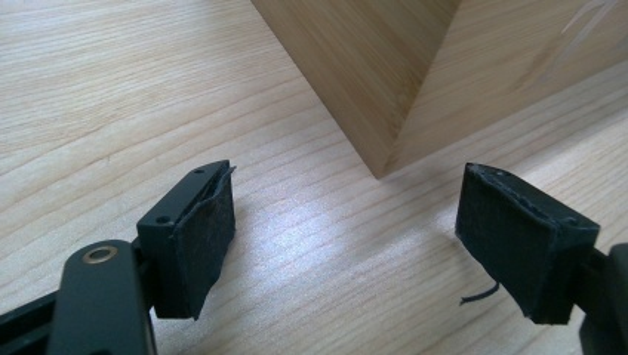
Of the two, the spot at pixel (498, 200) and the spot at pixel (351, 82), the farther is the spot at pixel (351, 82).
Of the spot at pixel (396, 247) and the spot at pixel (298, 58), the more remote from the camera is the spot at pixel (298, 58).
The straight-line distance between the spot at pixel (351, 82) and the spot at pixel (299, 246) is 5.5 cm.
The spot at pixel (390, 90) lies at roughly 8.6 cm from the camera.
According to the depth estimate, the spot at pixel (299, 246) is 10.2 cm from the camera.
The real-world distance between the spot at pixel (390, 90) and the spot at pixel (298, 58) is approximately 6.1 cm.
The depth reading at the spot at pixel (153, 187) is 10.9 cm.
